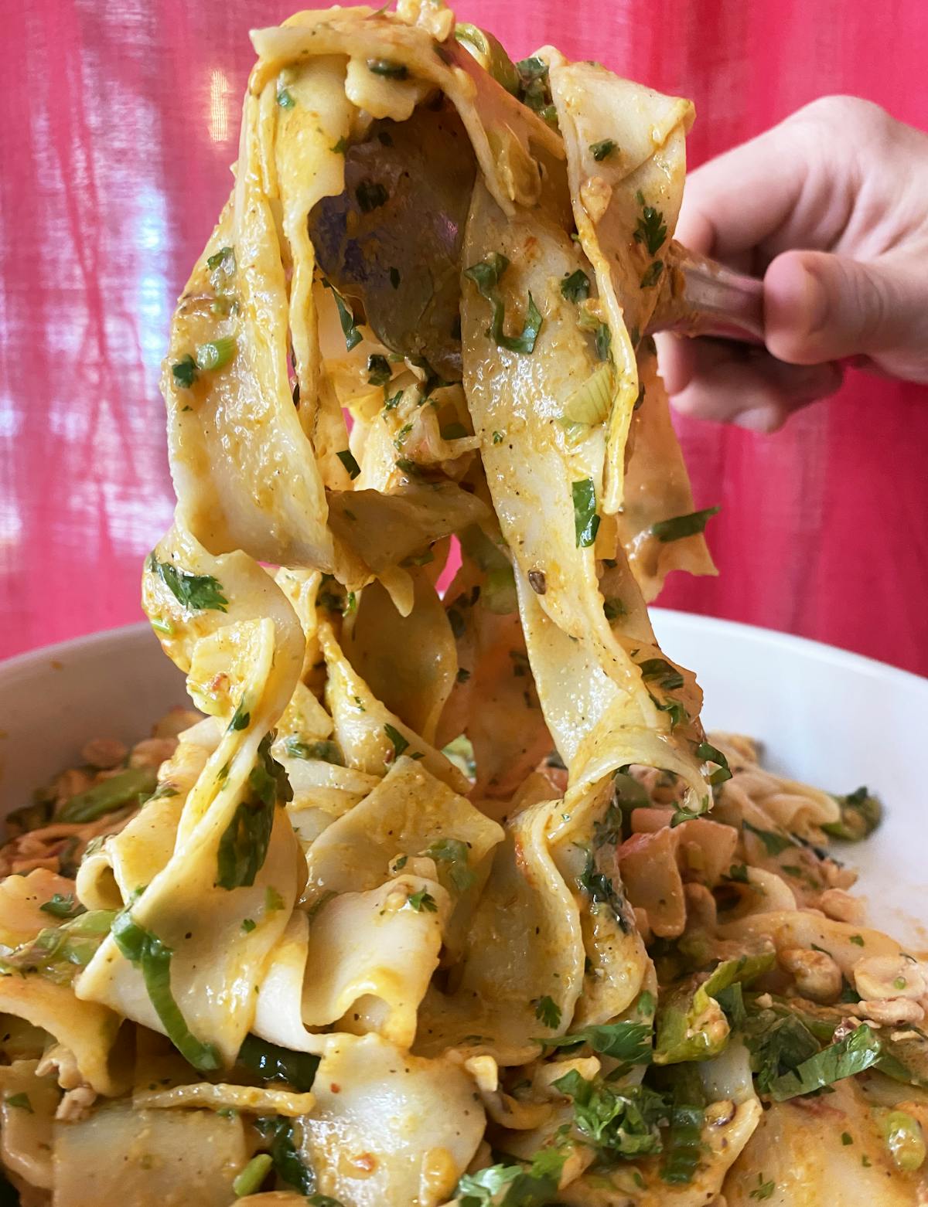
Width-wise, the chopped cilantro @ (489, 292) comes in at 8 mm.
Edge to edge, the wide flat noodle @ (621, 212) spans 21 mm.
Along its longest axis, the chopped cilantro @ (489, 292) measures 21 mm.
